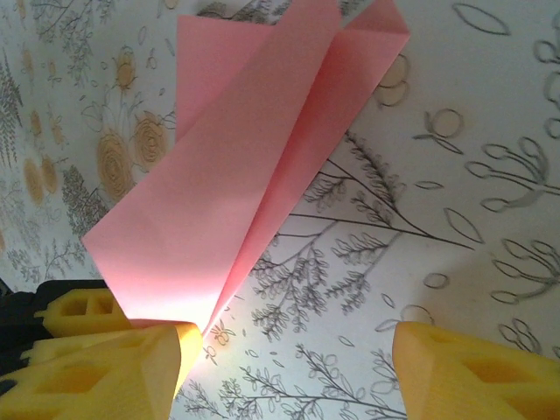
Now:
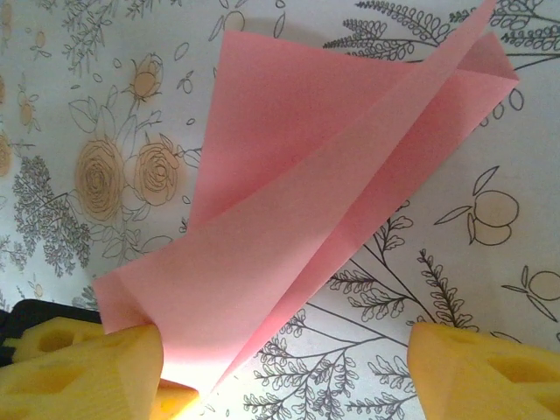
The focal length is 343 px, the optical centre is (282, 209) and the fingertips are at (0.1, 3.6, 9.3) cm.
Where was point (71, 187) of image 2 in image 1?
[98, 182]
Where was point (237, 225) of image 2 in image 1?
[185, 159]
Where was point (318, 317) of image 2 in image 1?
[286, 221]
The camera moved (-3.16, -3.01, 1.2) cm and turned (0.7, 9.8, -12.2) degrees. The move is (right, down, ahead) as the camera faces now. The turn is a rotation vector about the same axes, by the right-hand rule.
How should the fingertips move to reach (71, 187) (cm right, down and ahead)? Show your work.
In image 1: (98, 182)
Lens distortion: small
Without the rotation = (98, 182) rotated by (-0.7, -9.8, 12.2) degrees = (26, 134)
Shift in y = 134 - 187 = -53 px
Pixels from centre = 134 - 209 = -75 px
Depth = (focal length · move down - pixels from centre · move ahead) / shift = (343 · (-3.01) - (-75) · 1.2) / (-53) = (-1032.43 - (-90)) / (-53) = -942.43 / (-53) = 17.8 cm
Right of the camera = (x - centre x) · depth / focal length = (71 - 282) · 17.8 / 343 = -10.9 cm
Down from the camera = (y - centre y) · depth / focal length = (187 - 209) · 17.8 / 343 = -1.1 cm
From the fingertips = (right, down, depth) - fingertips = (-10.9, -1.1, 17.8) - (0.1, 3.6, 9.3) = (-11.0, -4.7, 8.5) cm
Between the fingers? no
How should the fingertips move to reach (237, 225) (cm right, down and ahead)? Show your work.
In image 1: (185, 159)
Lens distortion: small
Without the rotation = (185, 159) rotated by (-0.7, -9.8, 12.2) degrees = (132, 133)
Shift in x = 132 - 237 = -105 px
Pixels from centre = 132 - 282 = -150 px
Depth = (focal length · move right - pixels from centre · move ahead) / shift = (343 · (-3.16) - (-150) · 1.2) / (-105) = (-1083.88 - (-180)) / (-105) = -903.88 / (-105) = 8.6 cm
Right of the camera = (x - centre x) · depth / focal length = (237 - 282) · 8.6 / 343 = -1.1 cm
Down from the camera = (y - centre y) · depth / focal length = (225 - 209) · 8.6 / 343 = 0.4 cm
From the fingertips = (right, down, depth) - fingertips = (-1.1, 0.4, 8.6) - (0.1, 3.6, 9.3) = (-1.2, -3.2, -0.7) cm
Between the fingers? no
